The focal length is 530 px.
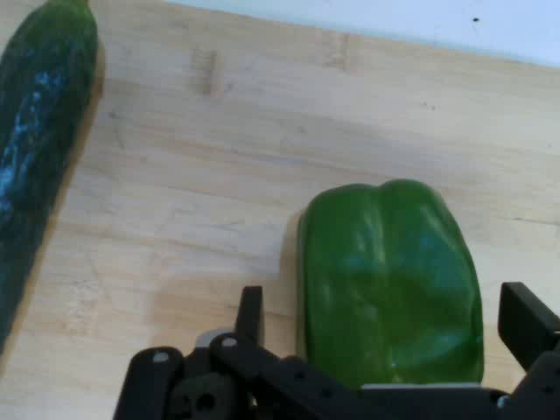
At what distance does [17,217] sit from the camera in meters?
0.218

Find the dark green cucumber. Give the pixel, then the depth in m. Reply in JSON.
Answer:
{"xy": [39, 148], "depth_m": 0.221}

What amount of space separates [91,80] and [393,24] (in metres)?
0.154

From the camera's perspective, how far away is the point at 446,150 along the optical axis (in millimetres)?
260

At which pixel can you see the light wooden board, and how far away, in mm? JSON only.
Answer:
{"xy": [218, 192], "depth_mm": 253}

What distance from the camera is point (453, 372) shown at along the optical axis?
0.576 feet

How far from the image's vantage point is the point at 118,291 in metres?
0.244

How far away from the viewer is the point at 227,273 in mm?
245

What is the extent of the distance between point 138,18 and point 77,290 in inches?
5.46

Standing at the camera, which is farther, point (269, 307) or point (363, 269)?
point (269, 307)

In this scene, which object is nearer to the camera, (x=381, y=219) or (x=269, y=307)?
(x=381, y=219)

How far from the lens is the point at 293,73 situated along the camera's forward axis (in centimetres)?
26.6

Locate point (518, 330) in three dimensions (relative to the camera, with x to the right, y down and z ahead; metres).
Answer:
(0.071, 0.036, 0.160)

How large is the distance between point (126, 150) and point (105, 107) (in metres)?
0.025

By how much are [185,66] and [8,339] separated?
6.02 inches

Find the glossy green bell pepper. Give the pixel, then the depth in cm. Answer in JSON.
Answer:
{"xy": [390, 280], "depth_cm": 18.8}

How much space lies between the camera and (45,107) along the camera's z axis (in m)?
0.222

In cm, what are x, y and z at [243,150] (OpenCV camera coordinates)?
(-1.8, -2.9, 25.7)

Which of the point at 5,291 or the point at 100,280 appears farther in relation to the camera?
the point at 100,280

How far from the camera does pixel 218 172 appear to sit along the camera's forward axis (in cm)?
25.5
